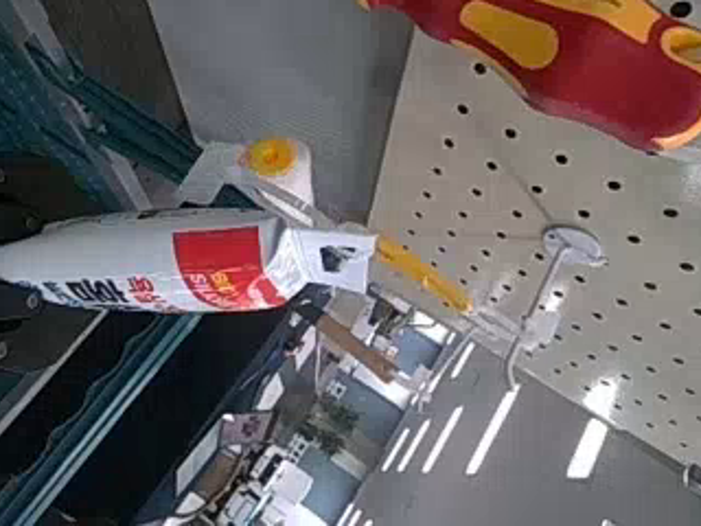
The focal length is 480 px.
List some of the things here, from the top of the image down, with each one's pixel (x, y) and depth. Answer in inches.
- metal pegboard hook: [572, 246], 11.5 in
- yellow handled tool: [391, 253], 11.4 in

